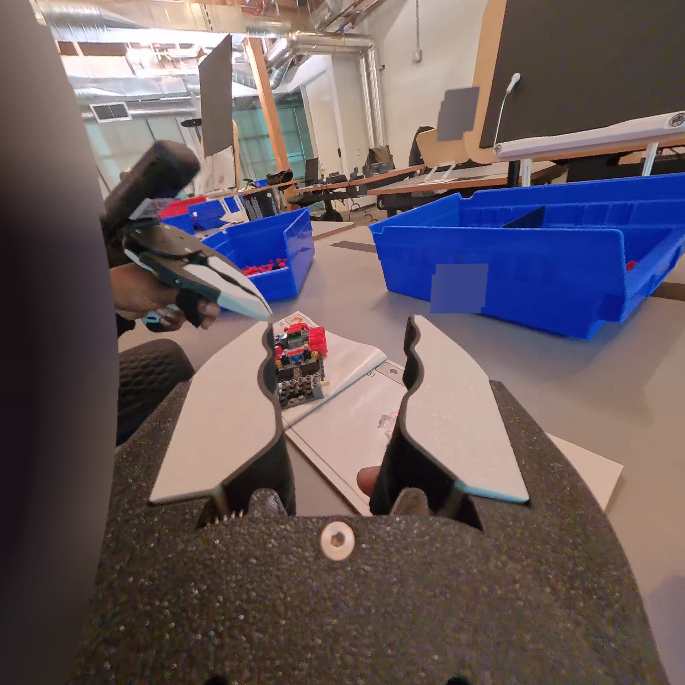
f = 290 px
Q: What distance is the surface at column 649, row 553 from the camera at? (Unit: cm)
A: About 13.7 centimeters.
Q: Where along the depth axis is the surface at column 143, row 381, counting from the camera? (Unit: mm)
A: About 317 millimeters.
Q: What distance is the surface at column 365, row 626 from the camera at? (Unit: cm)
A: About 4.1 centimeters.
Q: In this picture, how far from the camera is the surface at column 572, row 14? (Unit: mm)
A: About 351 millimeters.
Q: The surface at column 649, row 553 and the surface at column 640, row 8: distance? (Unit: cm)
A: About 52.1 centimeters.
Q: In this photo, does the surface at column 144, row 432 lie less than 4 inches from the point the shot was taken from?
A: Yes.
